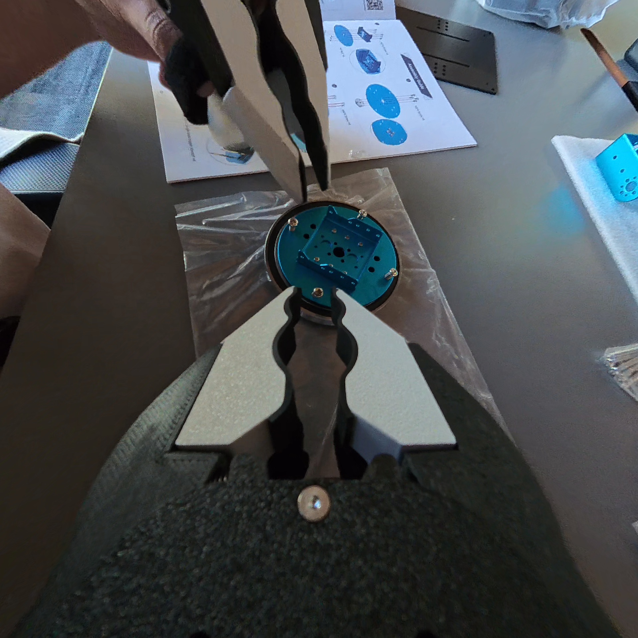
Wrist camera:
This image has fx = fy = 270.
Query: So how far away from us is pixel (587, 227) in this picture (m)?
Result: 0.240 m.
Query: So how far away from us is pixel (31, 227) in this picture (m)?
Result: 0.187 m.
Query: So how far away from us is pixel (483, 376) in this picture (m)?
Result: 0.179 m.
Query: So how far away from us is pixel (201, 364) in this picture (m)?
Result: 0.086 m.
